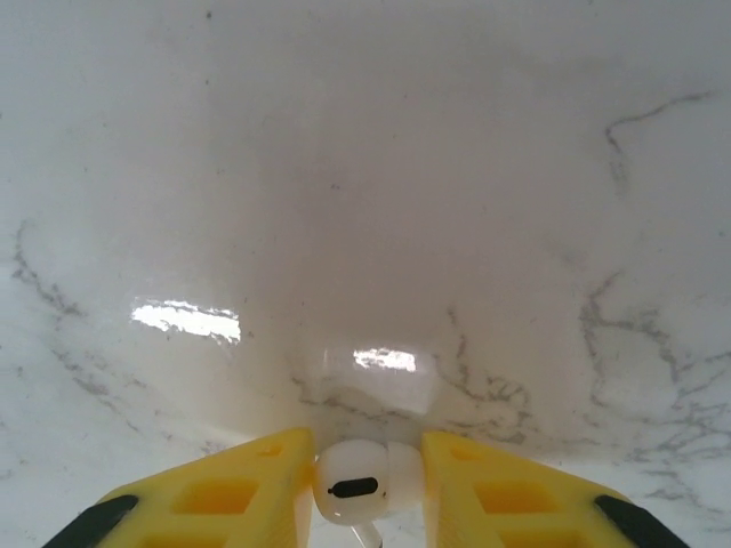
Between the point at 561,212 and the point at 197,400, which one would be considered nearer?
the point at 561,212

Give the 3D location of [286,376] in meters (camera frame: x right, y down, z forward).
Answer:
(-0.015, 0.019, 0.088)

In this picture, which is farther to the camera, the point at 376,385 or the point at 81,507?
the point at 81,507

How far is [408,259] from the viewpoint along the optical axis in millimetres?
75

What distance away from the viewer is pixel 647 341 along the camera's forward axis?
3.10 inches

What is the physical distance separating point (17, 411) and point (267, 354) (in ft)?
0.197

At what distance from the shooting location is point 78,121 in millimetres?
69

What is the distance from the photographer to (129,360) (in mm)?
89

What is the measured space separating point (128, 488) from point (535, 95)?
0.082 m

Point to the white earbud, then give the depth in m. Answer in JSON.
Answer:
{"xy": [368, 485], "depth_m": 0.085}

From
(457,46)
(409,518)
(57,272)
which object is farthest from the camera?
(409,518)

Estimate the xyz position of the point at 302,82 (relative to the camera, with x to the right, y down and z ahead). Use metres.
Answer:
(-0.009, -0.028, 0.064)

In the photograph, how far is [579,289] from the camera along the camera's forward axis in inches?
2.96

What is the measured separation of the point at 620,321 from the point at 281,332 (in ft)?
0.196

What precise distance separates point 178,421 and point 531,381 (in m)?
0.072

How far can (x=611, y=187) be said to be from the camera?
6.8cm

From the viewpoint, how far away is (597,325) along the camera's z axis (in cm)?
7.8

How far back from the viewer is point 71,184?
0.241ft
